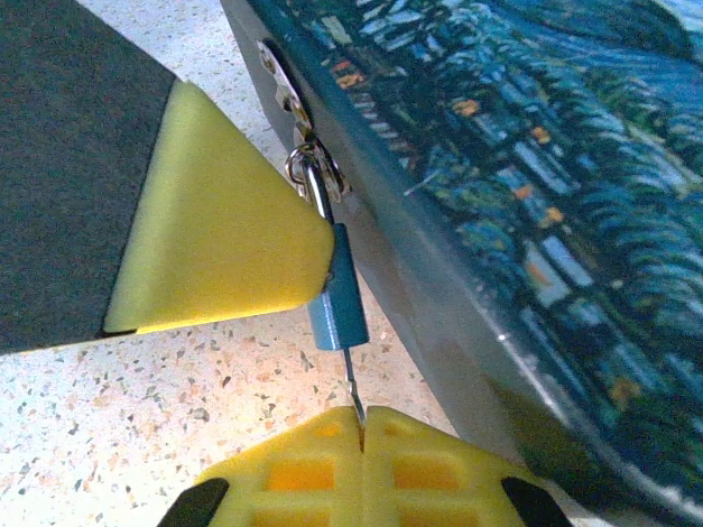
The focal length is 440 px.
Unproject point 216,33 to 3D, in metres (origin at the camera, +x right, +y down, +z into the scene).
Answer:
(-0.070, -0.119, 0.227)

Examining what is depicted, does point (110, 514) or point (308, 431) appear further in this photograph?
point (110, 514)

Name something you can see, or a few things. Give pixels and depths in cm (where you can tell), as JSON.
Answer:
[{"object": "metal hasp", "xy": [289, 90], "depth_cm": 8.8}, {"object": "key", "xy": [352, 389]}, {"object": "padlock", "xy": [338, 303], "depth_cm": 8.5}]

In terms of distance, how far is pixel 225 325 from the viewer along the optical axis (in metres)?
0.15

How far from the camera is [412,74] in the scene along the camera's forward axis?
0.07m

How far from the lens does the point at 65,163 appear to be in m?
0.05

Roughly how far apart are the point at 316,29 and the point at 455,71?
2.9 centimetres

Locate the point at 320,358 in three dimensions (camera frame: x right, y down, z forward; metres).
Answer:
(-0.010, 0.029, 0.134)

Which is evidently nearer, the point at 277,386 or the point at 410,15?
the point at 410,15

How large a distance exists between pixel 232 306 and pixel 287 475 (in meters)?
0.03

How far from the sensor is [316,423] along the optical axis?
8.2 centimetres

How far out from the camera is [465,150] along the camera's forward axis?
65 millimetres

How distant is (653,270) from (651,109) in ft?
0.09

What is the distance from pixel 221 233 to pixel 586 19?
0.07 metres

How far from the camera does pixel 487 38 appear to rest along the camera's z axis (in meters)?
0.07

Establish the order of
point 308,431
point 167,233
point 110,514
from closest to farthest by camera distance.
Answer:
point 167,233 → point 308,431 → point 110,514

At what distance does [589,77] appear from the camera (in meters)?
0.07

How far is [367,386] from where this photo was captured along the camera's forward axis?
0.13m
